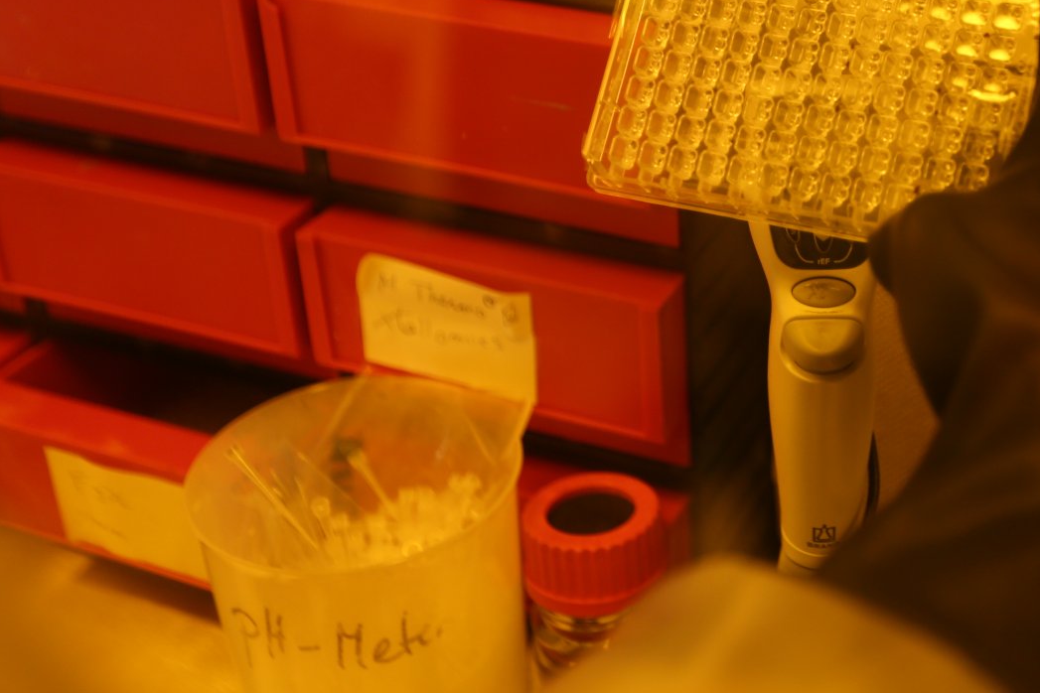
Q1. Is the breadth of the clear glass bottle at pixel (587, 563) smaller than 0.092 metres? (yes/no)
A1. yes

